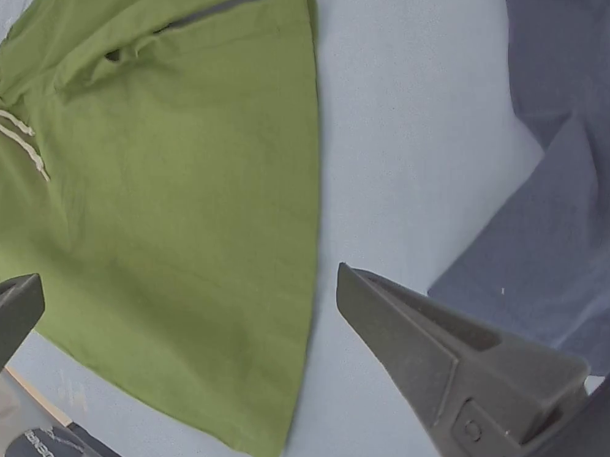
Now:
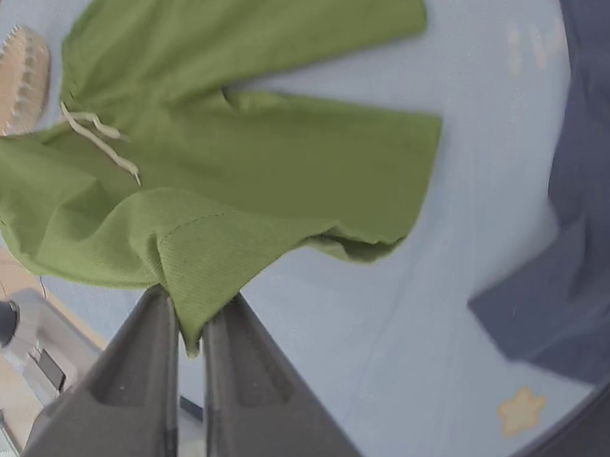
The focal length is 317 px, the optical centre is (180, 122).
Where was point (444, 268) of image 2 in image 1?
[387, 247]
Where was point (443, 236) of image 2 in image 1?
[378, 202]
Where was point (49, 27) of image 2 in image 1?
out of view
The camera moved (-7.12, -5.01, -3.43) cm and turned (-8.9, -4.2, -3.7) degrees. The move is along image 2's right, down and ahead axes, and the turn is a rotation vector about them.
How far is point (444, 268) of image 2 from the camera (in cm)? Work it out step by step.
Match in image 1: (387, 247)
Lens distortion: too large to triangulate
Depth by eye ≈ 15.5 cm
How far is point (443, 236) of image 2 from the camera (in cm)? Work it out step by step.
Match in image 1: (378, 202)
Lens distortion: too large to triangulate
Depth by eye ≈ 16.0 cm
